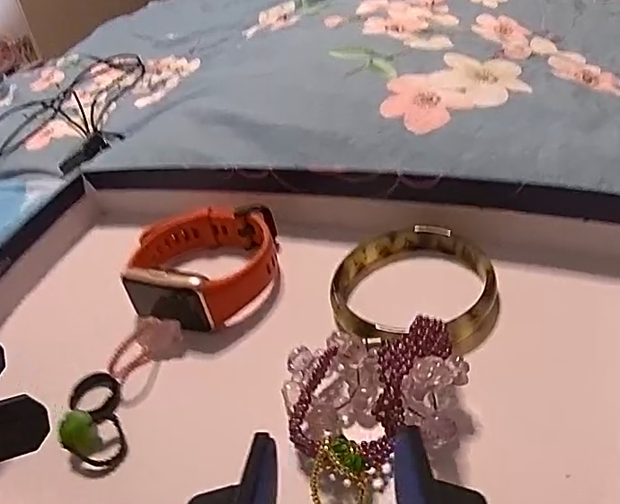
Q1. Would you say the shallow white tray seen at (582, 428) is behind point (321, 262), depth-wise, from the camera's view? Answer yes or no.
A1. no

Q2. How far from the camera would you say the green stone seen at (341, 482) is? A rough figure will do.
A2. 15 cm

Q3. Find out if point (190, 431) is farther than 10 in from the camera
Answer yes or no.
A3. no

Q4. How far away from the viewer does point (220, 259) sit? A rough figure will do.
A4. 25 cm

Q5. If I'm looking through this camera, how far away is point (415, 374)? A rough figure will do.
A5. 14 cm

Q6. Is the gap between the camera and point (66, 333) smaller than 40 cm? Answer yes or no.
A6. yes

